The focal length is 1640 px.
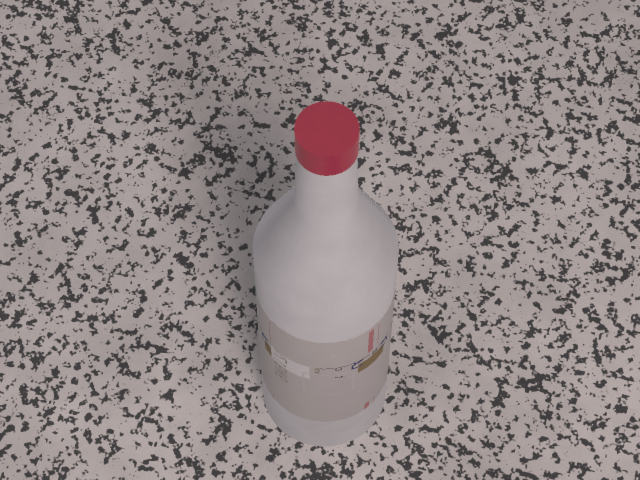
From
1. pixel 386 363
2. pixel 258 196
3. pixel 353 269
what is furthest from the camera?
pixel 258 196

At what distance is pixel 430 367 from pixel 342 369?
0.136 m

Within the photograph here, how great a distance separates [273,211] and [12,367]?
0.268 metres

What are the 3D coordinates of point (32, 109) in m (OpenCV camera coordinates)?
(-0.195, -0.088, 1.112)

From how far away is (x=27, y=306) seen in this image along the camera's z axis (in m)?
1.042

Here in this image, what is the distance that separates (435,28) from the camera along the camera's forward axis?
45.07 inches

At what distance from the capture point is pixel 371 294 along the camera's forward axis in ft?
2.742

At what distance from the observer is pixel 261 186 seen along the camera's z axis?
1.084 meters

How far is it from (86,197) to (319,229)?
0.320m

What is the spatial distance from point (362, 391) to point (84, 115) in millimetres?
304

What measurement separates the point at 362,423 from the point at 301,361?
0.357ft

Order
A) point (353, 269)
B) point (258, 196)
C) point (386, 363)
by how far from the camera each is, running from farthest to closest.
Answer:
point (258, 196), point (386, 363), point (353, 269)

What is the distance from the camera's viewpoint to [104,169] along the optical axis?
3.576ft

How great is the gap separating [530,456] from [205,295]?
0.228 metres

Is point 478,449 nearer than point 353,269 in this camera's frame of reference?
No

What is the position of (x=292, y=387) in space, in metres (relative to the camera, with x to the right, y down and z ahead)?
(-0.016, 0.084, 0.929)

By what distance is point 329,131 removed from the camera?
0.750m

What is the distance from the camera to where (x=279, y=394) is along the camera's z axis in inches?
37.52

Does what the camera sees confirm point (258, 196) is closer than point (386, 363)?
No

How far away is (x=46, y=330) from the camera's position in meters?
1.034

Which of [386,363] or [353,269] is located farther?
[386,363]

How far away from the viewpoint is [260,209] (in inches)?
42.35

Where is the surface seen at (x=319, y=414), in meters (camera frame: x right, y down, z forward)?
(0.000, 0.101, 0.952)
